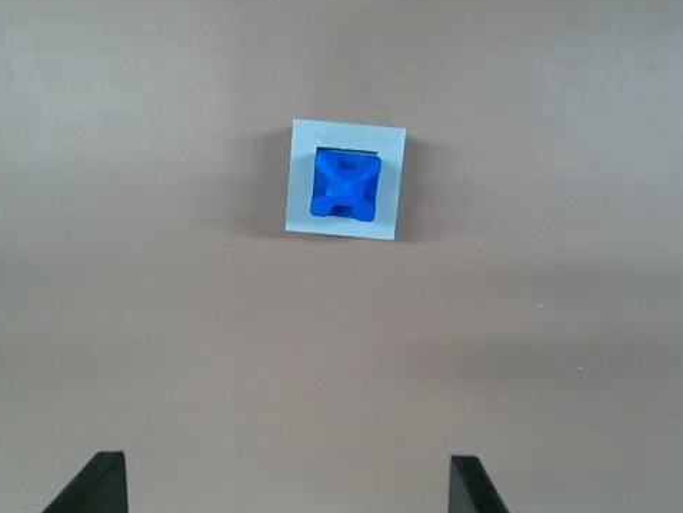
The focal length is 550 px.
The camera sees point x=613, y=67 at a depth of 51.0 cm.
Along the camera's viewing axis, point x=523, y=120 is 51.8 cm out.
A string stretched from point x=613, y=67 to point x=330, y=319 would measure 35.5 cm.
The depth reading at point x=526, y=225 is 53.5 cm.
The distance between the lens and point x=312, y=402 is 56.8 cm.
